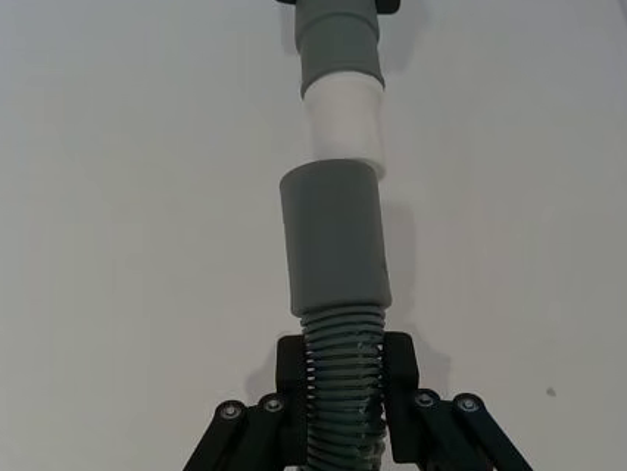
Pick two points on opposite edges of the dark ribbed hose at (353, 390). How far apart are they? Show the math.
Real span ≈ 2.0 cm
Opposite edges: (309, 390), (380, 390)
Span in the image = 380 - 309 = 71 px
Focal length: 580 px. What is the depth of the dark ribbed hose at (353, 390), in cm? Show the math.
Depth = focal length * real span / span in the image = 580 * 2.0 / 71 = 16.3 cm
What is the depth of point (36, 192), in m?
0.232
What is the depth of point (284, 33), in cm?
28.4
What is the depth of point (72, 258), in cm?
22.6
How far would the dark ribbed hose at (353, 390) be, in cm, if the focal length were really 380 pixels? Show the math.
Depth = focal length * real span / span in the image = 380 * 2.0 / 71 = 10.7 cm
